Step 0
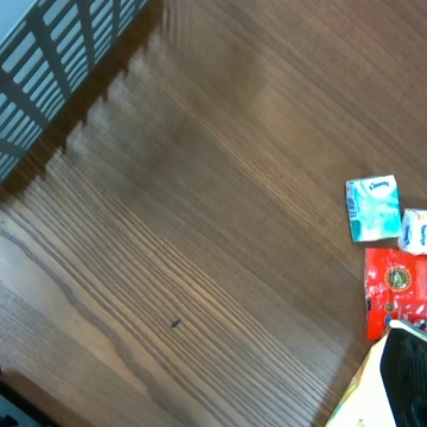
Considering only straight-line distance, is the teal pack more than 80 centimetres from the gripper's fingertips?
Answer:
No.
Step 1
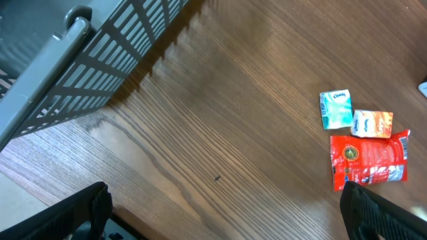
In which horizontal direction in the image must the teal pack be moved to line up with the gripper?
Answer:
Left.
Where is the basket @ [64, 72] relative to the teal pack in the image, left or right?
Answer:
Left.
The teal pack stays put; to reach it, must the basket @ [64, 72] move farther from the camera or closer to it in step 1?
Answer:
Farther.
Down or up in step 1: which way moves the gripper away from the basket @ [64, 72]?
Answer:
Down.
